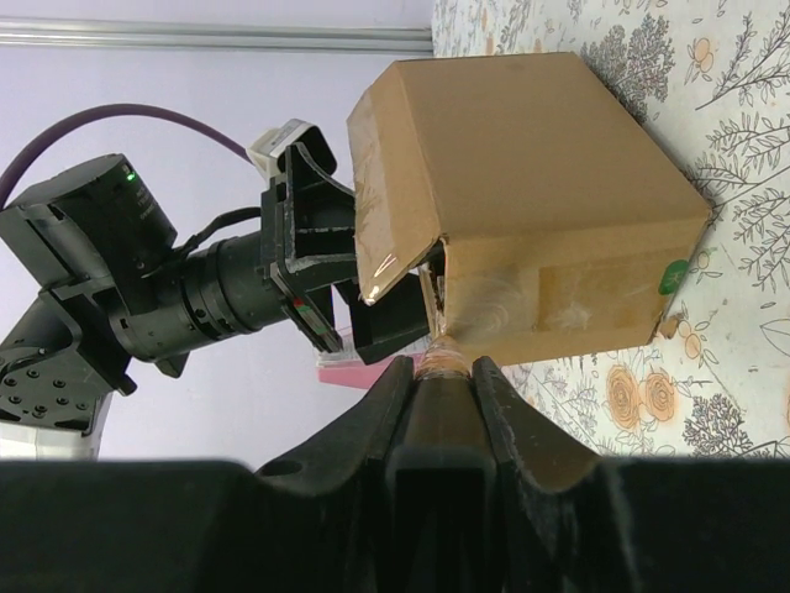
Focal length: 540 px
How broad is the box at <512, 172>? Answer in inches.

Approximately 6.3 inches.

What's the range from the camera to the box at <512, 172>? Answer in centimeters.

Approximately 24.2 centimeters.

